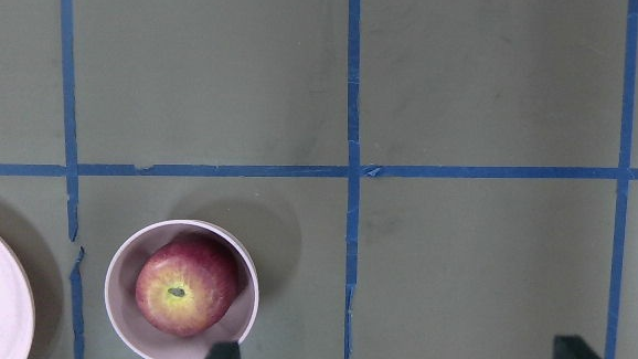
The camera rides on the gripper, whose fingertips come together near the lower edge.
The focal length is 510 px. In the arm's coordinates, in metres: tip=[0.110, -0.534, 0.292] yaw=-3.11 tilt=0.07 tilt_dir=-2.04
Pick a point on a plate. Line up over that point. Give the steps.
Plate: pixel (16, 294)
Going straight down, the gripper lands at: (361, 218)
Gap right in the image: about -0.305 m
Gap up in the image: about -0.059 m
Image right, in the arm's axes = (cos(yaw), sin(yaw)) = (cos(-3.11), sin(-3.11)) = (-1.000, -0.032)
Image up, in the arm's axes = (-sin(yaw), cos(yaw)) = (0.032, -1.000)
Move = gap right * image right + gap up * image up = -0.305 * (-1.000, -0.032) + (-0.059) * (0.032, -1.000) = (0.303, 0.069) m
New position = tip + move = (0.110, -0.534) + (0.303, 0.069) = (0.413, -0.465) m
Length of the move = sqrt(0.303^2 + 0.069^2) = 0.311 m
Lined up already (within 0.02 m)? 0.311 >= 0.02, so no
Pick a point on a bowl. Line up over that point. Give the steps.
Bowl: pixel (166, 349)
Going straight down, the gripper lands at: (361, 218)
Gap right in the image: about -0.162 m
Gap up in the image: about -0.097 m
Image right, in the arm's axes = (cos(yaw), sin(yaw)) = (cos(-3.11), sin(-3.11)) = (-1.000, -0.032)
Image up, in the arm's axes = (-sin(yaw), cos(yaw)) = (0.032, -1.000)
Move = gap right * image right + gap up * image up = -0.162 * (-1.000, -0.032) + (-0.097) * (0.032, -1.000) = (0.159, 0.102) m
New position = tip + move = (0.110, -0.534) + (0.159, 0.102) = (0.269, -0.432) m
Length of the move = sqrt(0.159^2 + 0.102^2) = 0.189 m
Lined up already (within 0.02 m)? 0.189 >= 0.02, so no
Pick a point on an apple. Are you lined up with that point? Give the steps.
Apple: pixel (188, 281)
Going straight down, the gripper lands at: (361, 218)
Gap right in the image: about -0.133 m
Gap up in the image: about -0.035 m
Image right, in the arm's axes = (cos(yaw), sin(yaw)) = (cos(-3.11), sin(-3.11)) = (-1.000, -0.032)
Image up, in the arm's axes = (-sin(yaw), cos(yaw)) = (0.032, -1.000)
Move = gap right * image right + gap up * image up = -0.133 * (-1.000, -0.032) + (-0.035) * (0.032, -1.000) = (0.132, 0.039) m
New position = tip + move = (0.110, -0.534) + (0.132, 0.039) = (0.242, -0.495) m
Length of the move = sqrt(0.132^2 + 0.039^2) = 0.138 m
Lined up (within 0.02 m)? 0.138 >= 0.02, so no
